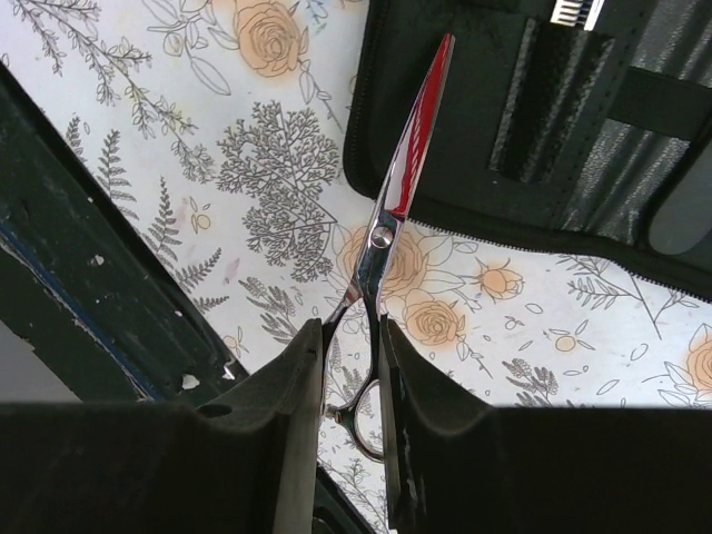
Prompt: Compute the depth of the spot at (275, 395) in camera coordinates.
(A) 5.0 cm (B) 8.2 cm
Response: (B)

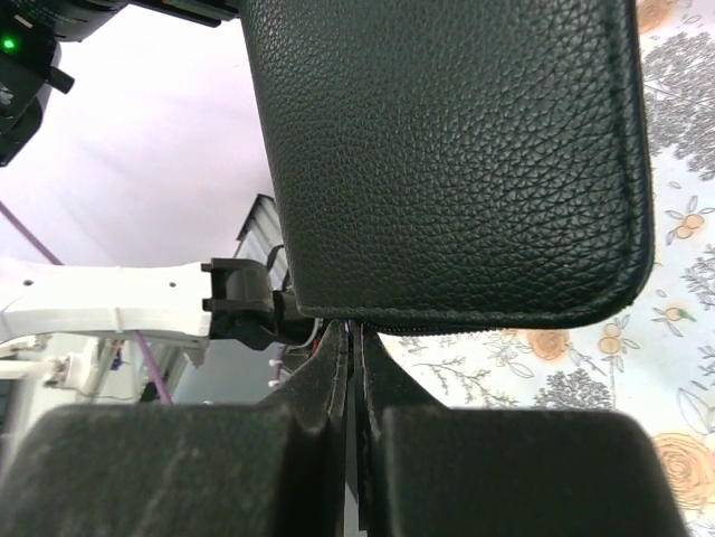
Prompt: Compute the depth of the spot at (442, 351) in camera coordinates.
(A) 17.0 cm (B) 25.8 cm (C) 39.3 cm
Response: (C)

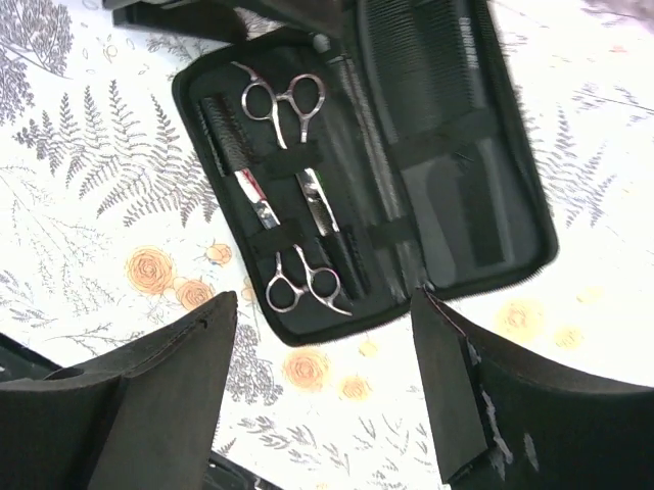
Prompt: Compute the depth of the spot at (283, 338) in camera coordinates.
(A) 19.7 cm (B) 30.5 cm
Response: (B)

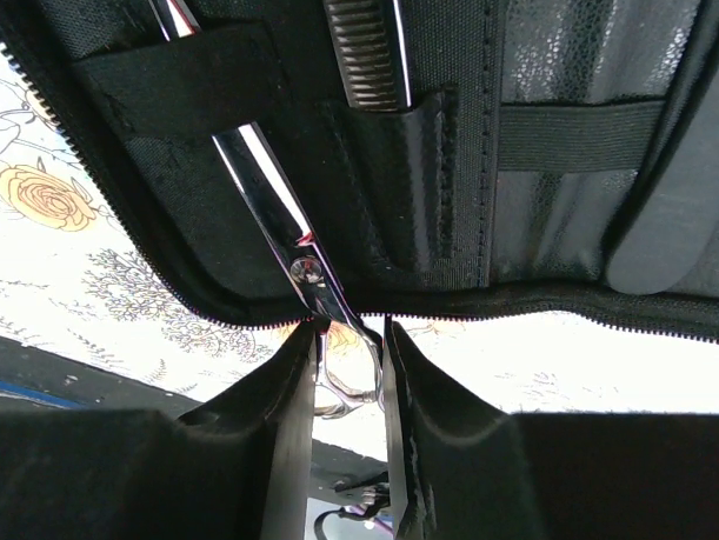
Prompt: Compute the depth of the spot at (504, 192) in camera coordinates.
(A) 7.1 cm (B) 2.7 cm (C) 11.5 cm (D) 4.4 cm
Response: (C)

